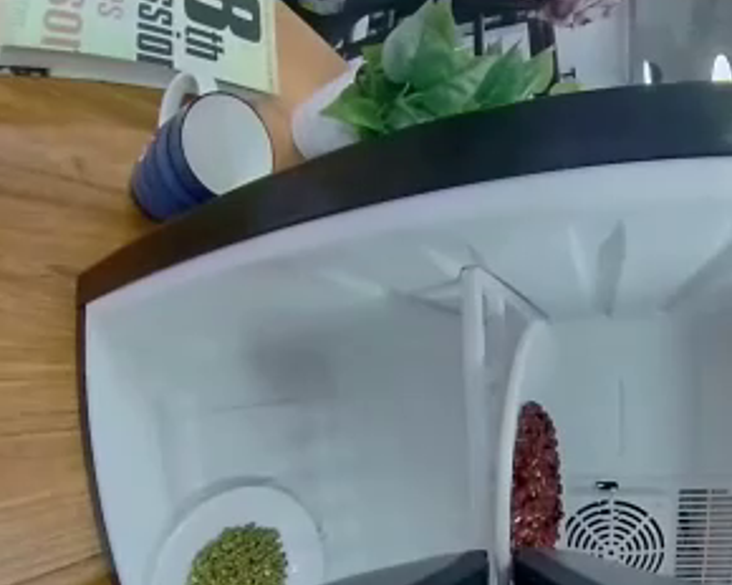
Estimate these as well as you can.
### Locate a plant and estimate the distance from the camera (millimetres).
[427, 86], 355 mm

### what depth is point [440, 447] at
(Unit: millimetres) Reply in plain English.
It's 293 mm away.

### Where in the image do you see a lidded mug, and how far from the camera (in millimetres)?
This image doesn't seem to have a lidded mug in it.

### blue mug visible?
Yes.

